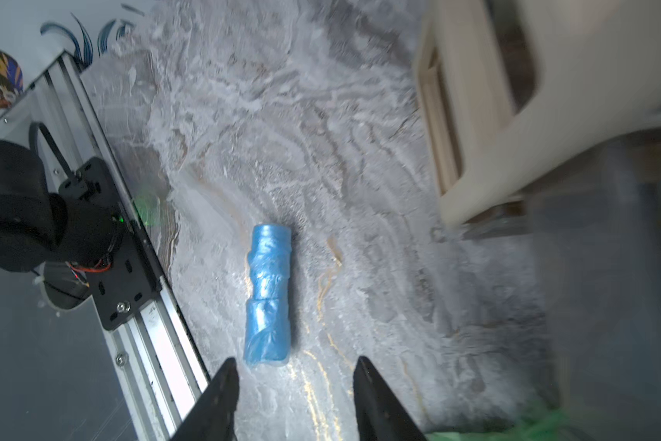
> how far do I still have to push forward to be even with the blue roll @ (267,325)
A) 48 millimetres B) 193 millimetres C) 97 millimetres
C
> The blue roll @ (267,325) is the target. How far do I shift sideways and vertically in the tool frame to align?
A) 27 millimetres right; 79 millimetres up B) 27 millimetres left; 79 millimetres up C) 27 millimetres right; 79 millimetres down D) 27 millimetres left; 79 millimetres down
D
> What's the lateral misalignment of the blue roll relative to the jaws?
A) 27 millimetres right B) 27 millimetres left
B
